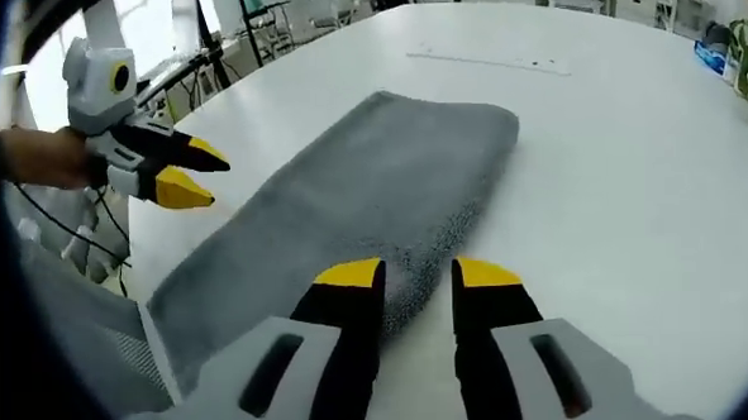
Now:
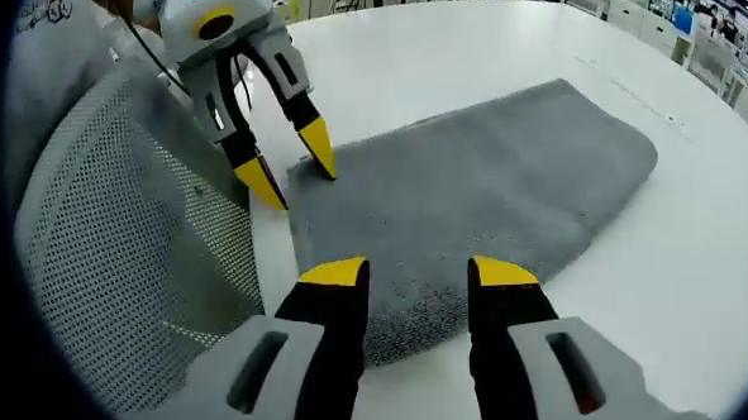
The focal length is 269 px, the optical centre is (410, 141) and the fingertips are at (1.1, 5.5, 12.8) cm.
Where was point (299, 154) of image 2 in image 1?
[172, 266]
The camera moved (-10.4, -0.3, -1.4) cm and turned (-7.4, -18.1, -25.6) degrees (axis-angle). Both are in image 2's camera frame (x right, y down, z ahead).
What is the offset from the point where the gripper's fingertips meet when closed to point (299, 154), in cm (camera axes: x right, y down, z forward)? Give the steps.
Match in image 1: (172, 266)
Lens distortion: too large to triangulate
Depth by eye ≈ 24.8 cm
Right of the camera ≈ -10.9 cm
Down from the camera ≈ 1.3 cm
From the fingertips = (right, down, depth) − fingertips = (-10.9, 1.3, 24.8) − (1.1, 5.5, 12.8) = (-12.0, -4.2, 12.0) cm
If I closed now, would that point be between the fingertips? no
